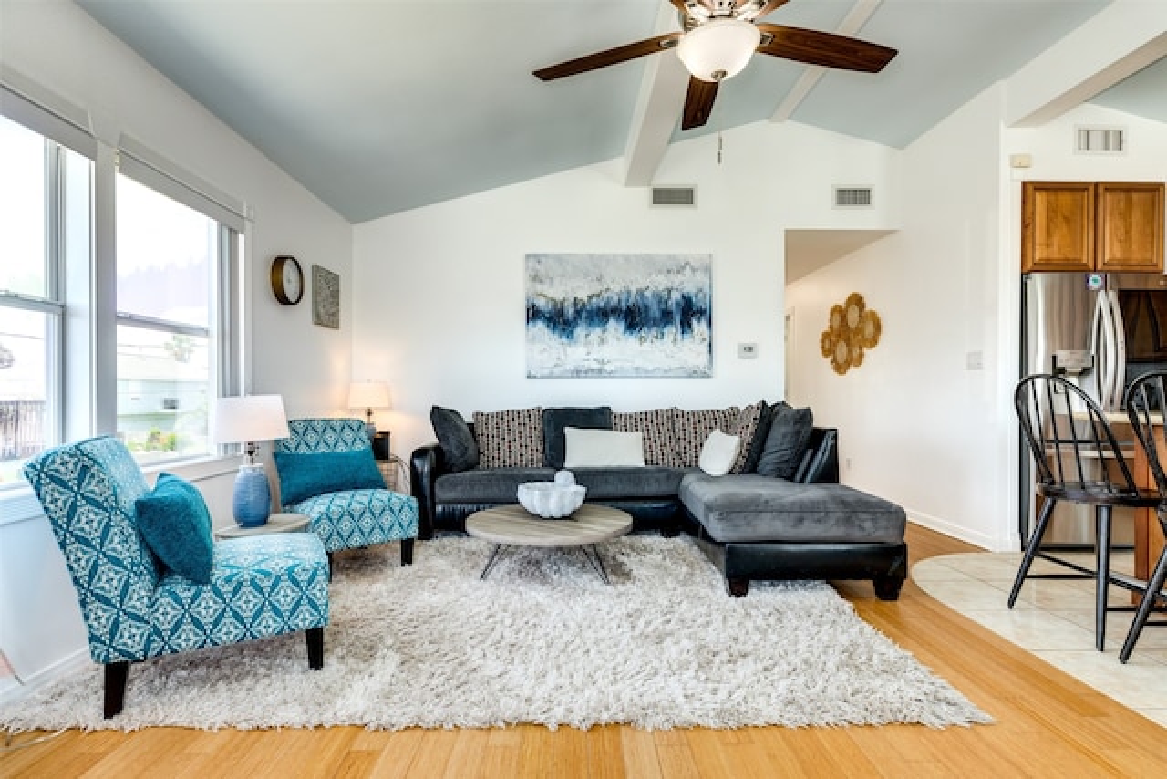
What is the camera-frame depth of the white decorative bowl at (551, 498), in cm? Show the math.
Edge pixels: (516, 497), (585, 497)
Physical size across the view ~ 35.2 cm
Apparent size = 585 - 516 = 69 px
Focal length ~ 560 px
Distance = focal length * physical size / apparent size = 560 * 35.2 / 69 = 285.7 cm
